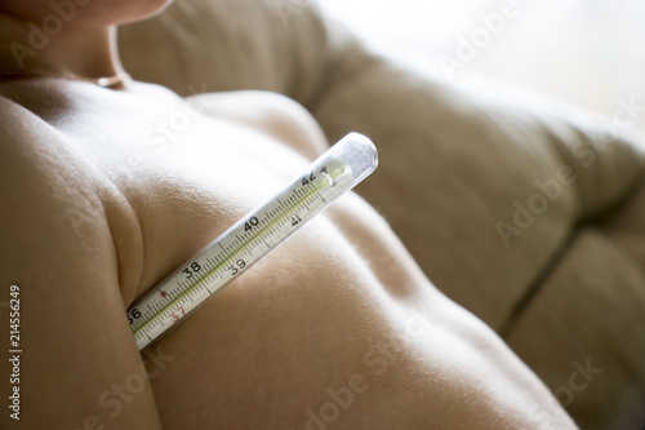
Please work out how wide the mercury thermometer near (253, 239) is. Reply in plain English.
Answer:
12 millimetres wide.
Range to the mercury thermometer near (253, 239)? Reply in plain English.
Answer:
The camera is 250 millimetres from the mercury thermometer near (253, 239).
